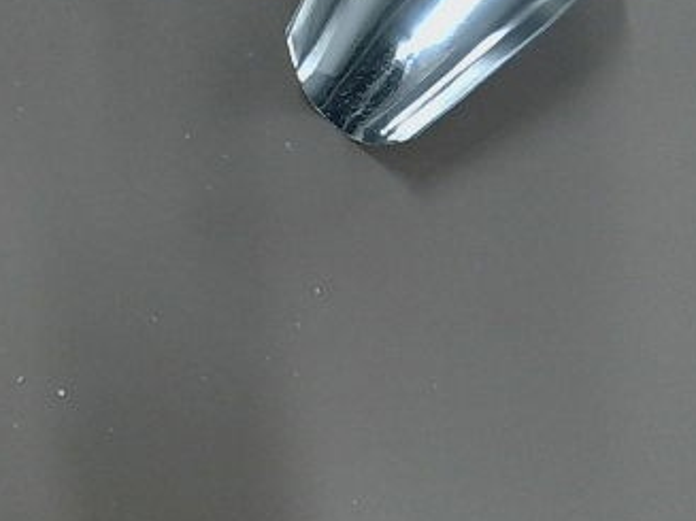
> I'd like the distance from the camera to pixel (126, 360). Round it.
42 centimetres
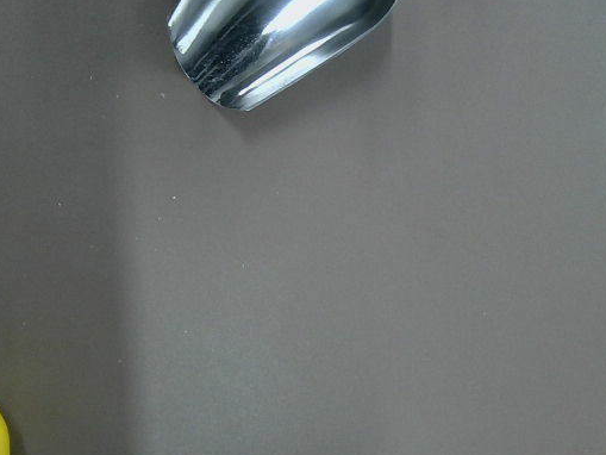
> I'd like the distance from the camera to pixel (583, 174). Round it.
38 centimetres
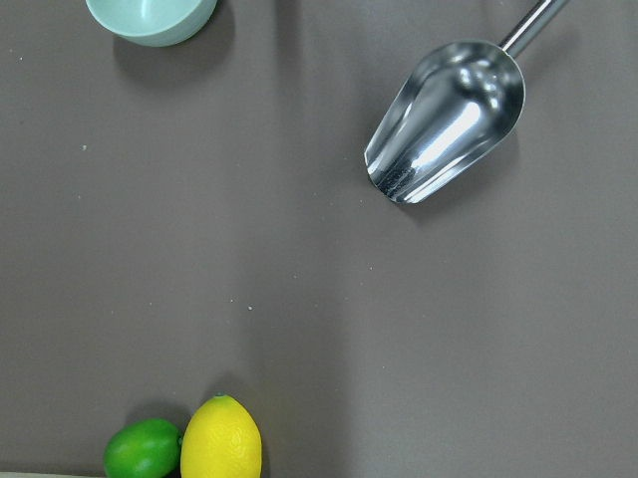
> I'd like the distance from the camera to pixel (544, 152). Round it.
41 centimetres
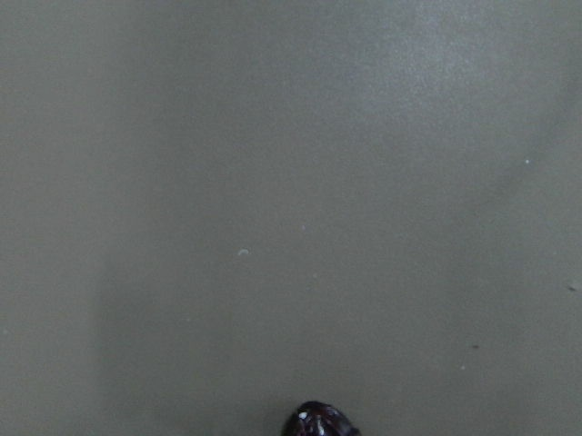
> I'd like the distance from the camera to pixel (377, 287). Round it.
16 centimetres
